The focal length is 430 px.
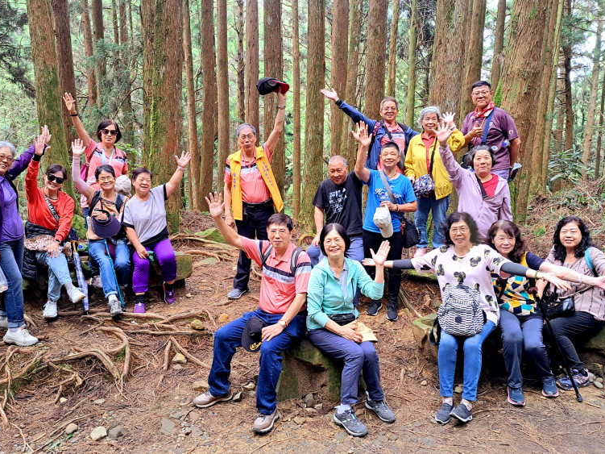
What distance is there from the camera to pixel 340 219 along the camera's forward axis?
5.06 meters

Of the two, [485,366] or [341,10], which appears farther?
[341,10]

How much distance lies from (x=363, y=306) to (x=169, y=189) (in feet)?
9.71

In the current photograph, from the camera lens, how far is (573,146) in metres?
20.8

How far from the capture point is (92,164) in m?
5.73

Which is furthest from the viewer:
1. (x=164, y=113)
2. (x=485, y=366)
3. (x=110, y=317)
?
(x=164, y=113)

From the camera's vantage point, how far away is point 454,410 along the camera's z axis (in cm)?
350

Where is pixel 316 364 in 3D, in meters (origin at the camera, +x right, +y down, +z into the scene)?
(0.11, 1.17, 3.70)

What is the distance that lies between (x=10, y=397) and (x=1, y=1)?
471 inches

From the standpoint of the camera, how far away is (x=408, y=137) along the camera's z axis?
547cm

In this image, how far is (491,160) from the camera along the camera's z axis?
4616mm

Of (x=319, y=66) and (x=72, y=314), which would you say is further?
(x=319, y=66)

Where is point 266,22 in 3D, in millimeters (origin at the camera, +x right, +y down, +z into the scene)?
(-888, -4939, 10476)

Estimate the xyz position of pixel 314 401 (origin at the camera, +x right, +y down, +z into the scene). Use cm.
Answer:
(10, 151, 376)

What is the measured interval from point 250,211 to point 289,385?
2.41 m

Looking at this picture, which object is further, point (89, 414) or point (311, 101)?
point (311, 101)

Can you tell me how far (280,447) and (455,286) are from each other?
1.96 m

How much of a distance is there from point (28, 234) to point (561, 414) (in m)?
5.85

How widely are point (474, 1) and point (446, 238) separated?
11.0 metres

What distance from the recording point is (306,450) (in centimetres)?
315

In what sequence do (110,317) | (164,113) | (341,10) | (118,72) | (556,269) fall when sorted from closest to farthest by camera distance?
(556,269), (110,317), (164,113), (341,10), (118,72)

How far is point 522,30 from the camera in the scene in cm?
589

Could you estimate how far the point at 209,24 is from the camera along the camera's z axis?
1346cm
